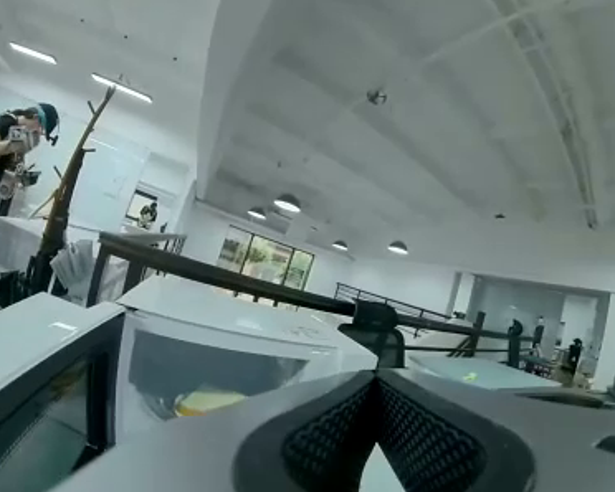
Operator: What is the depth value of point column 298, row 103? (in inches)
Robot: It's 129.1 inches away.
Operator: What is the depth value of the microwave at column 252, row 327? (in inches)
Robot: It's 15.1 inches away.
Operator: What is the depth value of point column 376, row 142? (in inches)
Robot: It's 137.4 inches away.
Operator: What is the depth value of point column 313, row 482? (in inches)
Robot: It's 2.4 inches away.
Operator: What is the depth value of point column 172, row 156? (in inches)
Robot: It's 177.4 inches away.
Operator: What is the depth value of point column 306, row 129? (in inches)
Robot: It's 150.2 inches away.
